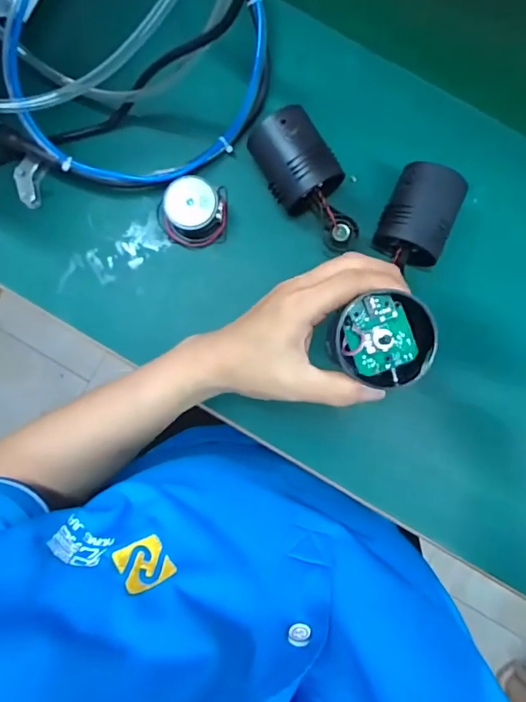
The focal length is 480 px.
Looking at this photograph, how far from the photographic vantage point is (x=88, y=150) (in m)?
0.46

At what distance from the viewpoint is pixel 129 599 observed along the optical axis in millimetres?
216

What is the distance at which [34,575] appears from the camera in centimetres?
21.9

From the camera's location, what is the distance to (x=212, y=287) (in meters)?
0.42

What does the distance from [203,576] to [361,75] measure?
0.42 m

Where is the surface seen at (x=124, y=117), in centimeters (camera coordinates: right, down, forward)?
(-12.1, -20.5, 42.2)

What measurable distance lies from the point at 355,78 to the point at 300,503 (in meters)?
0.36

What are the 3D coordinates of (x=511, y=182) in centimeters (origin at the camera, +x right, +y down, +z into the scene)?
(22.6, -15.3, 43.4)

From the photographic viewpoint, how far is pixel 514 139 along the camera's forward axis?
16.53 inches

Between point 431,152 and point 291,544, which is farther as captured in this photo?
point 431,152

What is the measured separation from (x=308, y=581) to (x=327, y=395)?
0.338 feet

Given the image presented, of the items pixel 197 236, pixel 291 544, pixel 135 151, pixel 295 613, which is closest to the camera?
pixel 295 613

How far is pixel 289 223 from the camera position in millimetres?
420

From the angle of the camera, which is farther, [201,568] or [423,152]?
[423,152]

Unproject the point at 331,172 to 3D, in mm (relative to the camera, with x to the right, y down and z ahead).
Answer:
(54, -141, 379)

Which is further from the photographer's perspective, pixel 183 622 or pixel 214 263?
pixel 214 263

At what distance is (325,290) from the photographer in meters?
0.28

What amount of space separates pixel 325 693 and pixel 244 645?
0.04m

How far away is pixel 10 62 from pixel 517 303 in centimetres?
46.1

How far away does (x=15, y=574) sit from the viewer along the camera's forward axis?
0.705ft

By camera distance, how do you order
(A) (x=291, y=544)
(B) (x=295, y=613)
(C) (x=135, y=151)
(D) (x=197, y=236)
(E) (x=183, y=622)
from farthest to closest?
(C) (x=135, y=151) → (D) (x=197, y=236) → (A) (x=291, y=544) → (B) (x=295, y=613) → (E) (x=183, y=622)

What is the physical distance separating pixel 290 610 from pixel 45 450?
197 millimetres

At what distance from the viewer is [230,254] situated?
421mm
